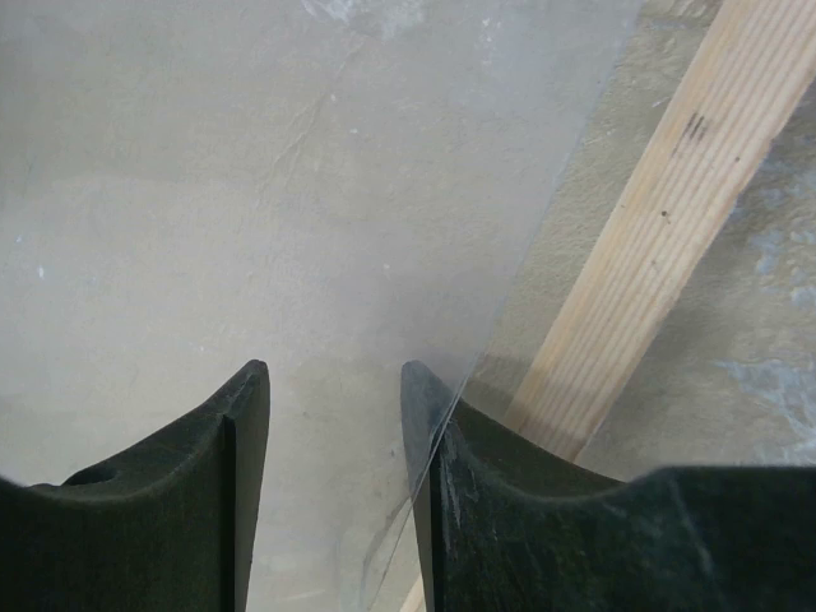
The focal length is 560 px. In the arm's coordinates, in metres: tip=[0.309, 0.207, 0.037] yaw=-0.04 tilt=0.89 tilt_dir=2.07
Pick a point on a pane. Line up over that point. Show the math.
Pane: pixel (253, 175)
Where the gripper would land: (380, 352)
Offset right in the image ≈ -0.047 m
Offset up in the image ≈ 0.055 m
Image right, in the arm's axes = (cos(yaw), sin(yaw)) = (cos(-0.04), sin(-0.04)) = (0.999, -0.040)
Image up, in the arm's axes = (-sin(yaw), cos(yaw)) = (0.040, 0.999)
Move = offset right × image right + offset up × image up = -0.047 × (0.999, -0.040) + 0.055 × (0.040, 0.999) = (-0.045, 0.057) m
Target = tip + move = (0.309, 0.207) + (-0.045, 0.057) = (0.264, 0.264) m
Length of the move = √((-0.045)² + 0.057²) = 0.073 m
Lined up already (within 0.02 m)? 0.073 ≥ 0.02, so no
